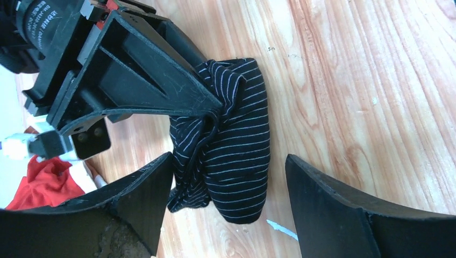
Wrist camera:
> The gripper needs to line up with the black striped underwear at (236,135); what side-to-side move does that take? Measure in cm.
0.4 cm to the right
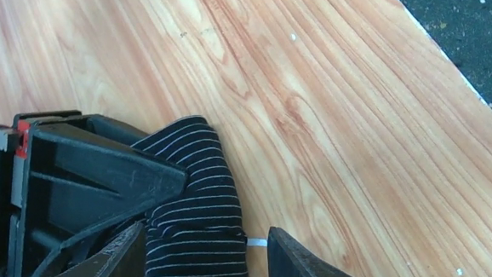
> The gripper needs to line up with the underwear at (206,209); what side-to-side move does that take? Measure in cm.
0.1 cm to the left
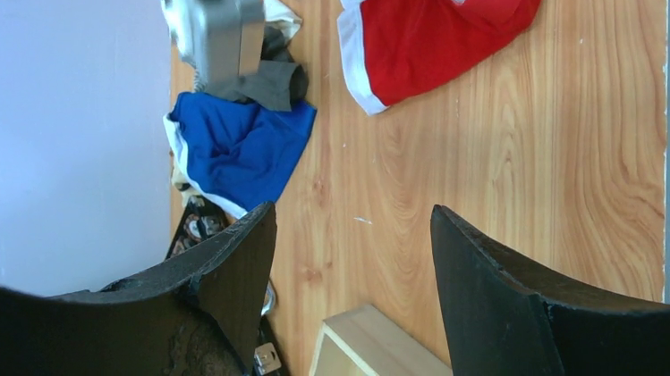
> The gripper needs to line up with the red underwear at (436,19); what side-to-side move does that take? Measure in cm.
5.5 cm to the right
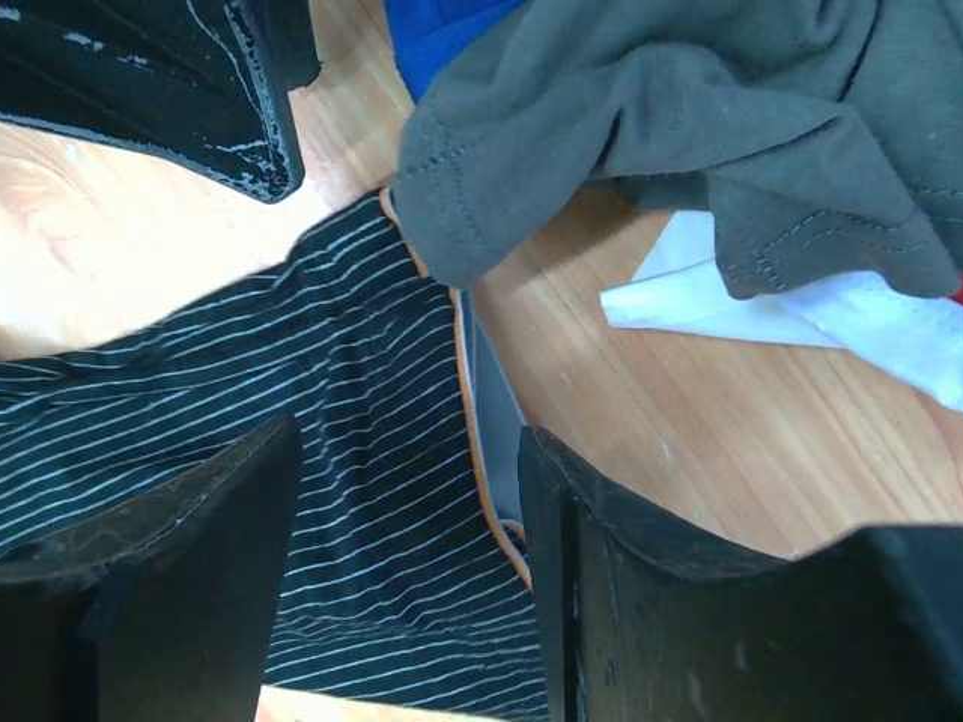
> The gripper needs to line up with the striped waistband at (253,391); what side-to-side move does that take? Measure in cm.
4.8 cm to the left
